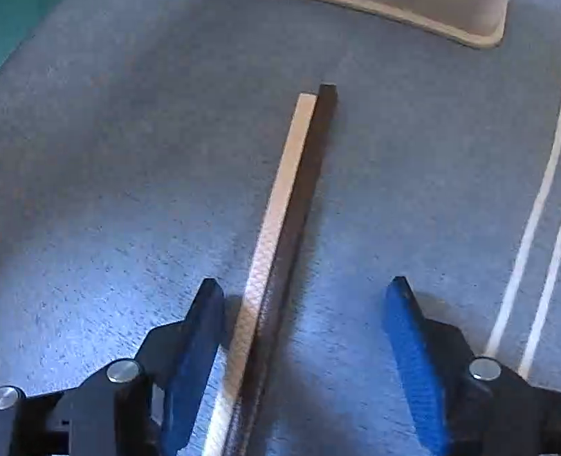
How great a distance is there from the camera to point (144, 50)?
161 mm

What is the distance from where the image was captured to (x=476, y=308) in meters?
0.12

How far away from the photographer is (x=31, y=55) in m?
0.17

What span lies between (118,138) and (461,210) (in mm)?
119

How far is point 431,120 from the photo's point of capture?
0.14 meters

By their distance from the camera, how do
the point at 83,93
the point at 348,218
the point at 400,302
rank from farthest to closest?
1. the point at 83,93
2. the point at 348,218
3. the point at 400,302

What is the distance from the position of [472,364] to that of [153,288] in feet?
0.28

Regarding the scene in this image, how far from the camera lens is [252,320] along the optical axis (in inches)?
4.60

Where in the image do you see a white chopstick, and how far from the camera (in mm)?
[268, 232], 125 mm

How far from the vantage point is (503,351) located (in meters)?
0.11

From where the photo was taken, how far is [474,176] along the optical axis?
0.431ft

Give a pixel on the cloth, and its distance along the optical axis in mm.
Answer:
(70,148), 140 mm

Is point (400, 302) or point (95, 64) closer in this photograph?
point (400, 302)

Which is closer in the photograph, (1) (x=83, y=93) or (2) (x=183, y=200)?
(2) (x=183, y=200)

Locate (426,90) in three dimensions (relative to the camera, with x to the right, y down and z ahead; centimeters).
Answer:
(5.5, -5.1, 14.7)

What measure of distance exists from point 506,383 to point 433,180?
78mm

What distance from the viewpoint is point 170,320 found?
116mm

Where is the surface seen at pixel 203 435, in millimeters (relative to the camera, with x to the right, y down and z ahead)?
(-22, 58, 106)

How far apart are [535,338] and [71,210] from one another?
0.501 feet
